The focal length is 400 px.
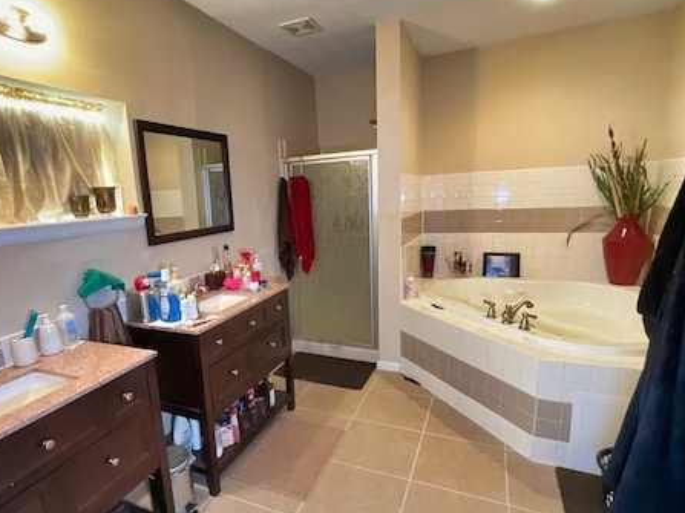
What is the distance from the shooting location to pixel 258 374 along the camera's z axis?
2.16 meters

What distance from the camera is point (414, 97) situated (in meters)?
3.21

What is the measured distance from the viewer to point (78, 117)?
167 centimetres

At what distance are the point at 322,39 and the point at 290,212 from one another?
125 cm

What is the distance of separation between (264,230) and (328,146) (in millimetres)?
1287

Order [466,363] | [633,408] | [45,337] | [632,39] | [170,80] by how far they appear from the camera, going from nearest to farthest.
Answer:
[633,408], [45,337], [170,80], [466,363], [632,39]

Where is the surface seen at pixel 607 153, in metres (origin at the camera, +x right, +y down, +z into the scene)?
(1.89, -0.74, 3.20)

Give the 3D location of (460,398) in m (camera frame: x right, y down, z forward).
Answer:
(0.70, 0.88, 2.53)

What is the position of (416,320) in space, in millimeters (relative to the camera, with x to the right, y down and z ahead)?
(488, 454, 2854)

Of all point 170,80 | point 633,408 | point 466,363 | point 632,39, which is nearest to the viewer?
point 633,408

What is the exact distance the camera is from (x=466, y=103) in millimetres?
3458

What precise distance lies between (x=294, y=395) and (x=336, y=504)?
983 millimetres

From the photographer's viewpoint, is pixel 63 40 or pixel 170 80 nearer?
pixel 63 40

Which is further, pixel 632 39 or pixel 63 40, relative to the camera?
pixel 632 39

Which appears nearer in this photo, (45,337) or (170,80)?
(45,337)

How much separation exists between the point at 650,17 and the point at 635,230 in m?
1.42

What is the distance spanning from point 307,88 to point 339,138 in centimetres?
53

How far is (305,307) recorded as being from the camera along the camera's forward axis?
3.49m

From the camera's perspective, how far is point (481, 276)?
3481 mm

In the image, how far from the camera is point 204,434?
1.78 m

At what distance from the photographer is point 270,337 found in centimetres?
230

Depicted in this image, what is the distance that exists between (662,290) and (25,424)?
1.68 m

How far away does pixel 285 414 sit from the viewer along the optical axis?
2516 mm
